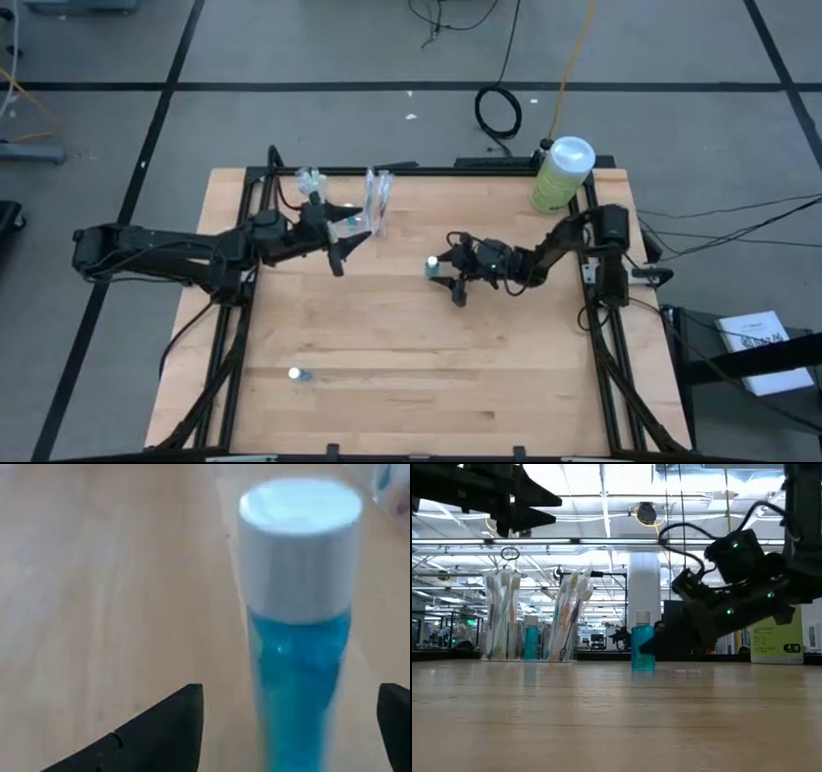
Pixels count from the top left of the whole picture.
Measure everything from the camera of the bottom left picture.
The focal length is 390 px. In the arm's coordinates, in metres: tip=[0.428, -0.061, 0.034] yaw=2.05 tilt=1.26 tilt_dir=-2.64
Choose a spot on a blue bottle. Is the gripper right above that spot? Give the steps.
Blue bottle: pixel (295, 642)
Going straight down, the gripper lands at: (290, 697)
Gap right in the image ≈ 0.000 m
Gap up in the image ≈ -0.015 m (measured in the arm's xy plane; from this camera angle, the point appears above the landing spot)
Image right, in the arm's axes = (cos(yaw), sin(yaw)) = (cos(2.05), sin(2.05)) = (-0.461, 0.887)
Image up, in the arm's axes = (-sin(yaw), cos(yaw)) = (-0.887, -0.461)
Move = gap right × image right + gap up × image up = 0.000 × (-0.461, 0.887) + (-0.015) × (-0.887, -0.461) = (0.013, 0.007) m
Target = tip + move = (0.428, -0.061) + (0.013, 0.007) = (0.441, -0.054) m
Distance to move = √(0.013² + 0.007²) = 0.015 m
Lined up (within 0.02 m)? 0.015 < 0.02, so yes
